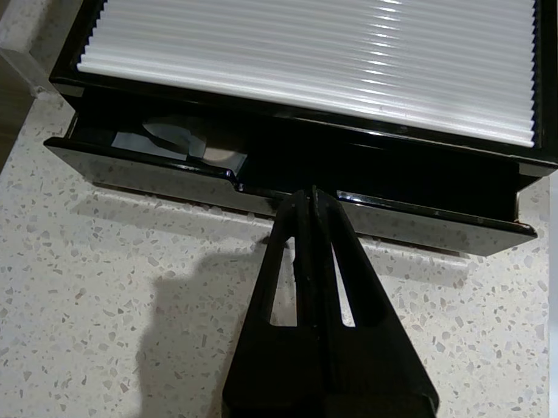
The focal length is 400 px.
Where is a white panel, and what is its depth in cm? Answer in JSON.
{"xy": [313, 61], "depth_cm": 17.0}
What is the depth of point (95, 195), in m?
0.224
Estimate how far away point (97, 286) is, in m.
0.208
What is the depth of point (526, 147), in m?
0.159
